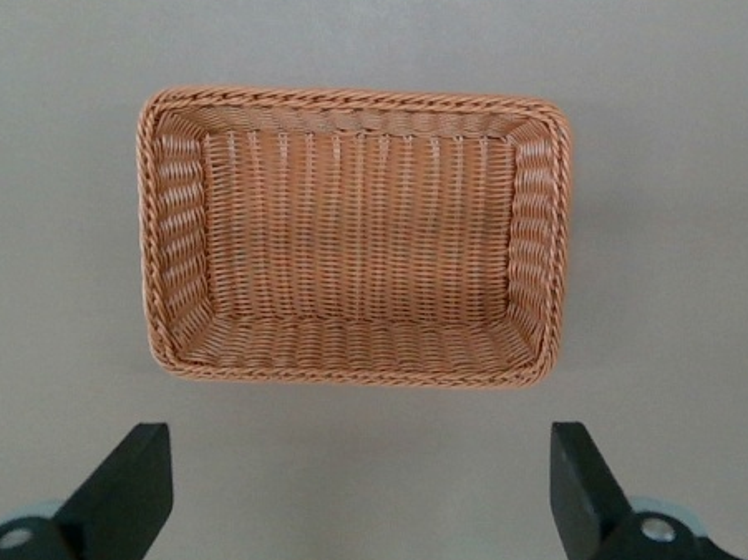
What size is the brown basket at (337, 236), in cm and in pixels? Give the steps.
True size ≈ 33.8 cm
Edges: (142, 230), (564, 243)
Size in the image = √((564 - 142)² + (243 - 230)²) = 422 px
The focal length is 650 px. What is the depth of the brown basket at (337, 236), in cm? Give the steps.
Distance = focal length × true size / size in the image = 650 × 33.8 / 422 = 52.1 cm
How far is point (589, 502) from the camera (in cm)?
11.7
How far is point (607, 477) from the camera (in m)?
0.122
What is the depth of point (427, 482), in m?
0.611
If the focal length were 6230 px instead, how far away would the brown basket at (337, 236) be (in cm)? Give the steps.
Distance = focal length × true size / size in the image = 6230 × 33.8 / 422 = 499.0 cm
